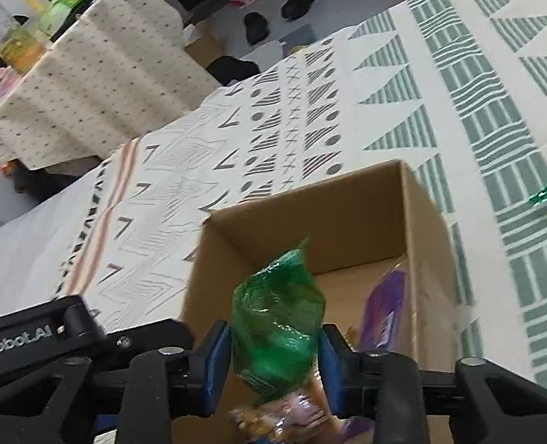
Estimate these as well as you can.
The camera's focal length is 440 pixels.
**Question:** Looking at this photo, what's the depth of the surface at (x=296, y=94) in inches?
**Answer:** 23.0

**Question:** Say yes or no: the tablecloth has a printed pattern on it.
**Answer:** Yes, the tablecloth has a printed pattern.

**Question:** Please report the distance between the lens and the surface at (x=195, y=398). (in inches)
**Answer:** 3.6

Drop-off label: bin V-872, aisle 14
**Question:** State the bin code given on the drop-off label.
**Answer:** The bin code is V-872.

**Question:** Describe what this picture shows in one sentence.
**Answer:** A black gripper holds a shiny green packet over an open cardboard box on a table covered with a patterned cloth.

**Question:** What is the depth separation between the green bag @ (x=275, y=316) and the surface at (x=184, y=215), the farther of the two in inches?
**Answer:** 16.7

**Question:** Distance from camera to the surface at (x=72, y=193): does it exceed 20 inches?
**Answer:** yep

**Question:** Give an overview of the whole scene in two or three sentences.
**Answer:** A black gripper reaches in from the bottom of the view with a shiny green packet between its fingers, above an open cardboard box that has other colourful items inside, including something purple. The box sits on a pale tablecloth printed with dark triangles and green striped shapes. Past the table's edge, the floor and some dark shoes can be seen.

